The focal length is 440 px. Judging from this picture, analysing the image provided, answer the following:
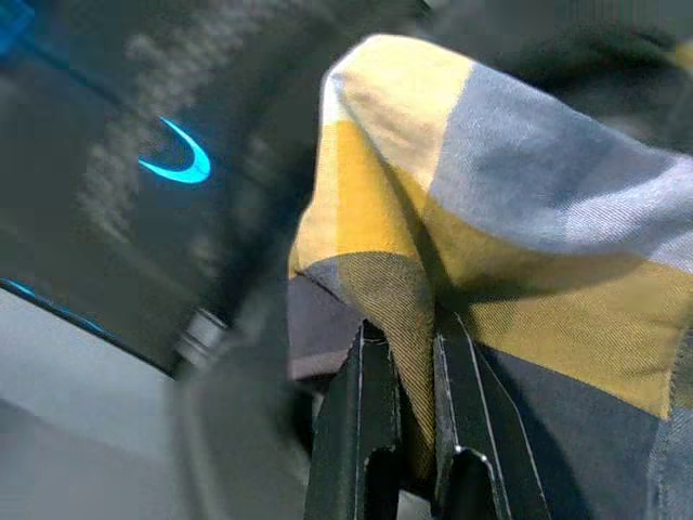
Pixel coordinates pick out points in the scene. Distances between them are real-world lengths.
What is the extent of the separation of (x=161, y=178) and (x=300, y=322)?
30.4 cm

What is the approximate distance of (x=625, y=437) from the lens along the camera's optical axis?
0.098m

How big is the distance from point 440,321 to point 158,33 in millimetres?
359

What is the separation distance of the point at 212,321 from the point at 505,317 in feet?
1.032

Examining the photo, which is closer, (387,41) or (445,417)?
(445,417)

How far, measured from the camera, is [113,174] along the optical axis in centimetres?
34.9

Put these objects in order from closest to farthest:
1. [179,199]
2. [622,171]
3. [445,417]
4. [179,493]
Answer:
[445,417]
[622,171]
[179,493]
[179,199]

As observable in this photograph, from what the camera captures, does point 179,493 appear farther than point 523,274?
Yes

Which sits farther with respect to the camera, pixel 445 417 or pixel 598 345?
pixel 598 345

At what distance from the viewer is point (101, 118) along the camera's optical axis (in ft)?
1.110

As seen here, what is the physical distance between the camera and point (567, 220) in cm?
10.3

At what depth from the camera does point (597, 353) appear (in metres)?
0.104

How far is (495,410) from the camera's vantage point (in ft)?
0.246

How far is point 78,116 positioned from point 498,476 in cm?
37.7

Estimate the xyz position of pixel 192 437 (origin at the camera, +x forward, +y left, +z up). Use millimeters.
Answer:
(300, 110, -123)

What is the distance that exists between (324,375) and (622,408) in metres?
0.068

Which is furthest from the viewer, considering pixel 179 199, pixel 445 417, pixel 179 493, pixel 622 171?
pixel 179 199

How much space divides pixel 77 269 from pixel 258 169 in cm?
16.8

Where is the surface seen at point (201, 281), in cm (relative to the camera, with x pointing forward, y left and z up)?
(38.8, 13.3, -2.1)

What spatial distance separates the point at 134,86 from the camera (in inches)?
13.60

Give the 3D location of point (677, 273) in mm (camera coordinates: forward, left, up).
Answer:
(102, -75, -4)

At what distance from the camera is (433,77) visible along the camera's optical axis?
0.105 meters

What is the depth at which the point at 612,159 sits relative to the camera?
9.9cm
